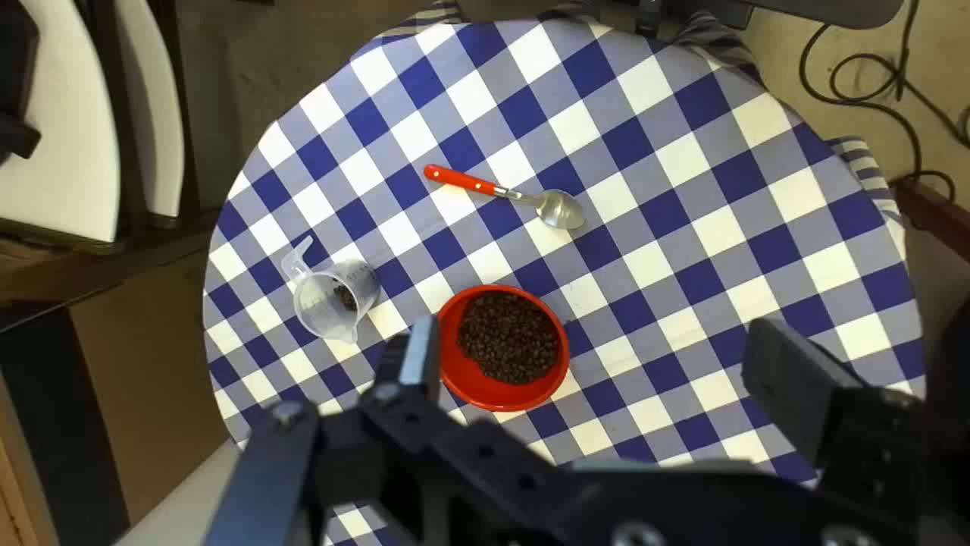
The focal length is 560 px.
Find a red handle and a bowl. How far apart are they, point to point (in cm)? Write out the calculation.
Red handle: at (442, 175), depth ≈ 64.8 cm
Bowl: at (493, 395), depth ≈ 68.1 cm
Difference across the image ≈ 27.1 cm
Depth difference = 68.1 - 64.8 = 3.3 cm
Straight-line distance = sqrt(difference across the image^2 + depth difference^2) = sqrt(27.1^2 + 3.3^2) = 27.3 cm
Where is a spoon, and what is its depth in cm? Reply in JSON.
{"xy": [557, 205], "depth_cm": 60.8}
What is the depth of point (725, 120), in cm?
56.8
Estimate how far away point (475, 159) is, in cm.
64.0
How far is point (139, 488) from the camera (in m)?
1.220
